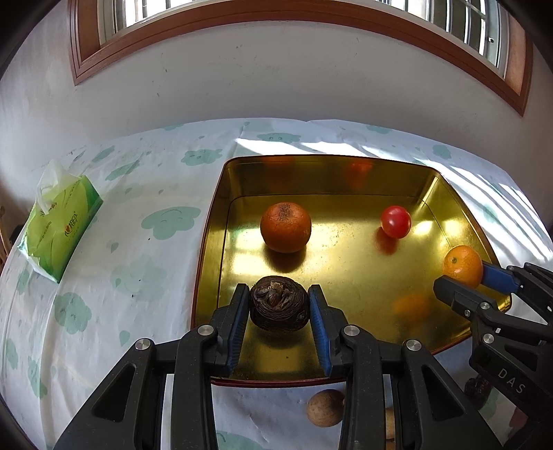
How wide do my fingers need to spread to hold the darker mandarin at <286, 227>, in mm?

40 mm wide.

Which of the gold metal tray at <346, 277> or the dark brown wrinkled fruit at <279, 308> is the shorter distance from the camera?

That's the dark brown wrinkled fruit.

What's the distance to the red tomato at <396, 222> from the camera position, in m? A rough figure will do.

About 0.17 m.

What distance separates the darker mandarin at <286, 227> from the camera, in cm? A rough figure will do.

The depth is 16 cm.

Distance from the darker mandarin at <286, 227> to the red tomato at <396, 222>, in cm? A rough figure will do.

My estimate is 10 cm.

